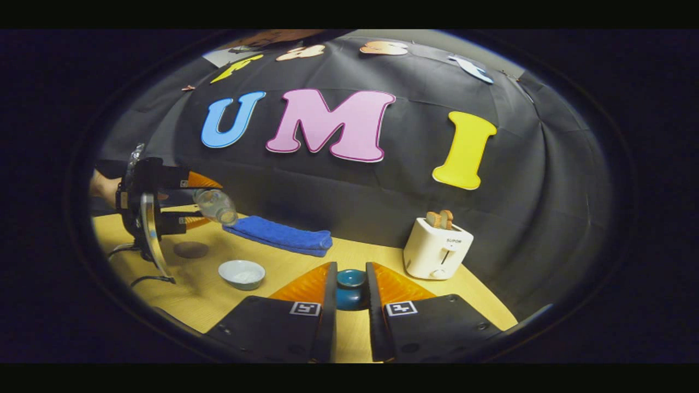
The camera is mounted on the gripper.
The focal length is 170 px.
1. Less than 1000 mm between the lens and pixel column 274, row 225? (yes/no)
Yes
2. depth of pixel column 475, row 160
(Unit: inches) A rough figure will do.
15 in, roughly.
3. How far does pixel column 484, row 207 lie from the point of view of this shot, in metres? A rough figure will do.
0.43 m.
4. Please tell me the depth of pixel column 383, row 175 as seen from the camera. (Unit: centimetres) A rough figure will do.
It's about 46 cm away.
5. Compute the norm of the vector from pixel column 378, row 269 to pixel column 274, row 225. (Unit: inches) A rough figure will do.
It comes to 19 in.
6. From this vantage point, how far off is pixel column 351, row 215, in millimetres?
Approximately 520 mm.
